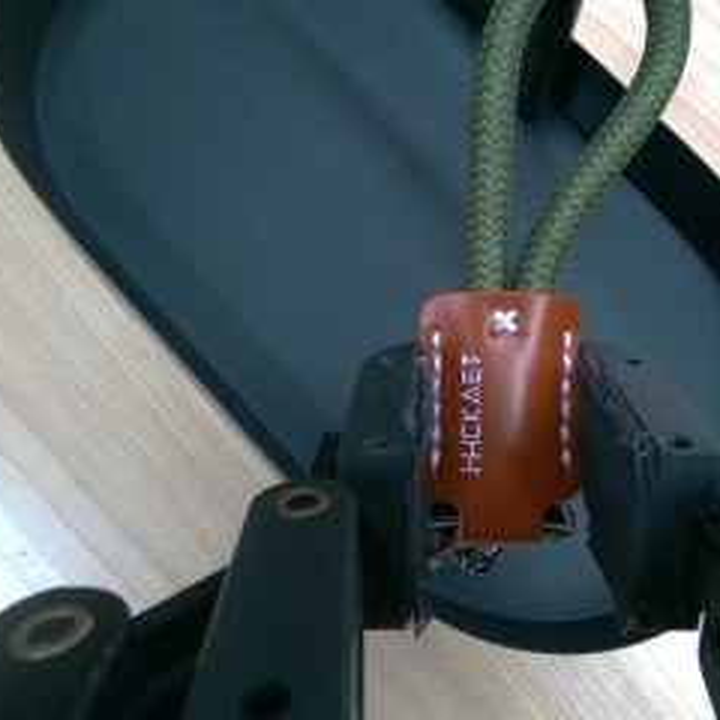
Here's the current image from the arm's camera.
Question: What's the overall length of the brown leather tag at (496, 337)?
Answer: Probably 1.3 inches.

